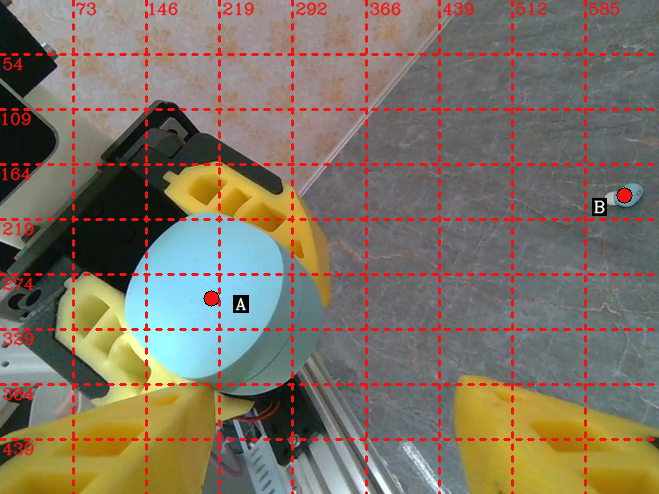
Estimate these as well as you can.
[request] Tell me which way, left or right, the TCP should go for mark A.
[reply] left
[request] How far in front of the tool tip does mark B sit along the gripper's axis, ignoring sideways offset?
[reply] approximately 10.3 inches
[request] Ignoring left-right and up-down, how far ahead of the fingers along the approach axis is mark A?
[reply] approximately 0.4 inches
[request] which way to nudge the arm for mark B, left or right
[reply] right
